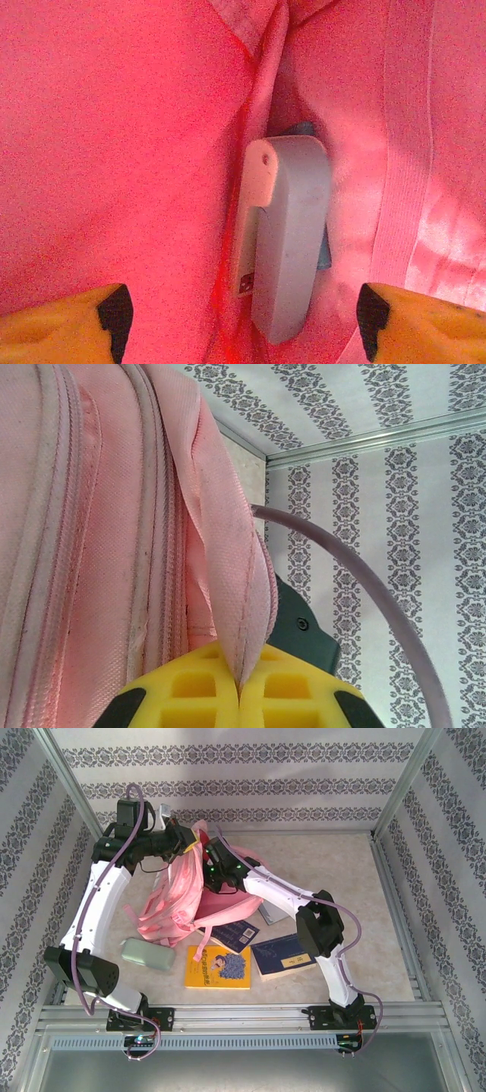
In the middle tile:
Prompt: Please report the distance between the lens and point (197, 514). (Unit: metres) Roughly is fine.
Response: Roughly 0.10 metres from the viewpoint.

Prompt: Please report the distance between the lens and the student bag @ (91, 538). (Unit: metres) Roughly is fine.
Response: Roughly 0.10 metres from the viewpoint.

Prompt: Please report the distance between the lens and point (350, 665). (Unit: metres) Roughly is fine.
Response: Roughly 0.76 metres from the viewpoint.

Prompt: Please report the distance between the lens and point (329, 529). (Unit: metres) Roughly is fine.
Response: Roughly 0.82 metres from the viewpoint.

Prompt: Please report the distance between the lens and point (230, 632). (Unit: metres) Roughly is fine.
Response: Roughly 0.08 metres from the viewpoint.

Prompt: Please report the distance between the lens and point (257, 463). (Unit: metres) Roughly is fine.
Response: Roughly 0.83 metres from the viewpoint.

